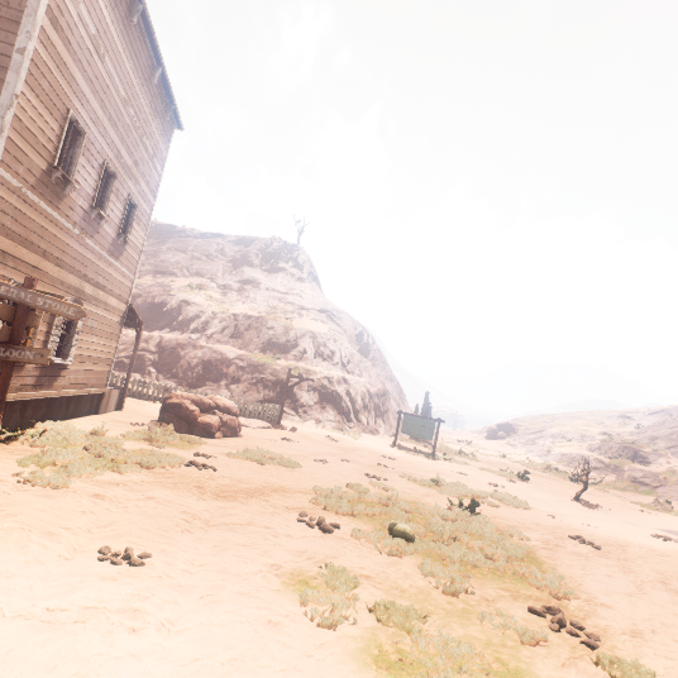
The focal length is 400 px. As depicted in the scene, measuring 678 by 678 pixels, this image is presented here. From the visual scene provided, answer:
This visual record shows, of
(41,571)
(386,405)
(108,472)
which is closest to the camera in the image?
(41,571)

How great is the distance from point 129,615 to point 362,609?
2599mm

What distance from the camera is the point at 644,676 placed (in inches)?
172

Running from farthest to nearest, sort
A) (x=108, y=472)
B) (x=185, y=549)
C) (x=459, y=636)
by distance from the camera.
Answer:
(x=108, y=472) → (x=185, y=549) → (x=459, y=636)

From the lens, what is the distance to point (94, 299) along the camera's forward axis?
11839 mm

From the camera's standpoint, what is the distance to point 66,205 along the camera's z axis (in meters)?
9.46

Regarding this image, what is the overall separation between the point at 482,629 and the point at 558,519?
9.11 metres

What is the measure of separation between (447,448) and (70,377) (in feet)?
83.9

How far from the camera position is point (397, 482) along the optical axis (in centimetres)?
1300

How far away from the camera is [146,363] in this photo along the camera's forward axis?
23670 mm

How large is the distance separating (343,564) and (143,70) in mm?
13823

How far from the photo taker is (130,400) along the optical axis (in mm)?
19337

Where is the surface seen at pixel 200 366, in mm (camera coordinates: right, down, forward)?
(-8334, 1716, 24376)

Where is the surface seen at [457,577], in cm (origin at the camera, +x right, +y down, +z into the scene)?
(183, 370, 607)

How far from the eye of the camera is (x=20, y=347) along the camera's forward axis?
6746 millimetres

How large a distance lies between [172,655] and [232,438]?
1165 cm

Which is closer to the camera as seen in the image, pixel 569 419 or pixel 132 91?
pixel 132 91

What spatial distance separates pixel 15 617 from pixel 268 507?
4.64m

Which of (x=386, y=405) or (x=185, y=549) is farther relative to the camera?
(x=386, y=405)

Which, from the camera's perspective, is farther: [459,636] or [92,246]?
[92,246]

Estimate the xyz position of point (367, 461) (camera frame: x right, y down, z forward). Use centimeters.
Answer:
(114, 493, 1597)

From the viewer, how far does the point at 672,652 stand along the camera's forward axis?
209 inches

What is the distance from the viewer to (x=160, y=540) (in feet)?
18.2
